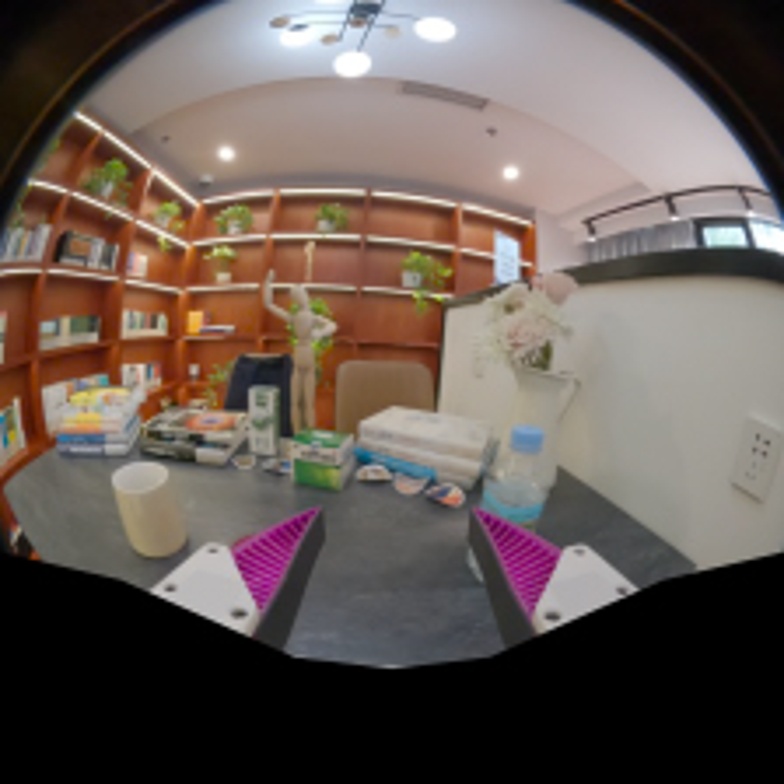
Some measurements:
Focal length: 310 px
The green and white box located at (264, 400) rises 13.2 cm from the table.
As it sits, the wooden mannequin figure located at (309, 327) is 26.4 cm tall.
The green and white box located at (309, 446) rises 7.8 cm from the table.
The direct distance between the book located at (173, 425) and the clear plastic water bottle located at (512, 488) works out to 63.1 cm.
